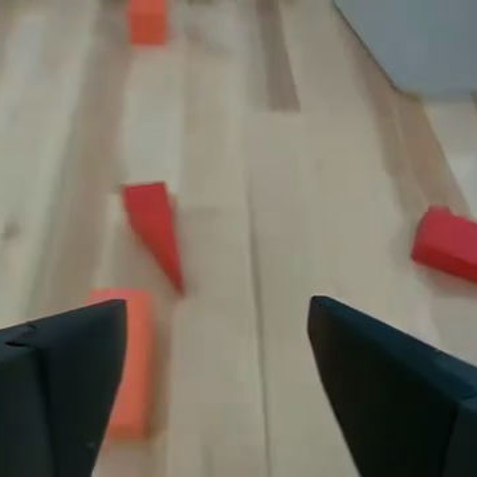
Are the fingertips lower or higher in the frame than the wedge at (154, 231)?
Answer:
lower
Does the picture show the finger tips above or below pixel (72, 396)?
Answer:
above
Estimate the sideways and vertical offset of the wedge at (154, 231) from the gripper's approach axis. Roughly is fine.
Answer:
left 2 cm / down 2 cm
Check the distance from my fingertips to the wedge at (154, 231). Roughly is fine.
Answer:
approximately 13 cm
